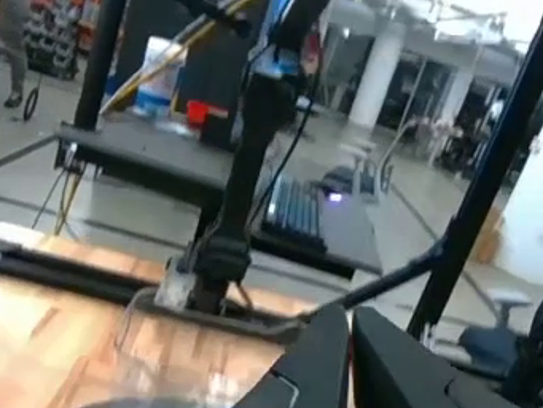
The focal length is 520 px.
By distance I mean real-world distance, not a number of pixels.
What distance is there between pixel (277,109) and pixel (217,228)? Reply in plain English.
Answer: Going straight from pixel (277,109) to pixel (217,228) covers 19.8 cm.
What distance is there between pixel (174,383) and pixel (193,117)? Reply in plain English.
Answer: Going straight from pixel (174,383) to pixel (193,117) covers 114.1 cm.
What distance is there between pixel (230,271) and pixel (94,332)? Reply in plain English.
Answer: Going straight from pixel (230,271) to pixel (94,332) covers 22.6 cm.
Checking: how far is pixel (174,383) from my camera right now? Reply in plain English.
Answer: The depth of pixel (174,383) is 64.8 cm.
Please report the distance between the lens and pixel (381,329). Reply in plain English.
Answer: Pixel (381,329) has a depth from the camera of 9.0 cm.
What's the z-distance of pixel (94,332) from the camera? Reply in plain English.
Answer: Pixel (94,332) is at a depth of 79.1 cm.
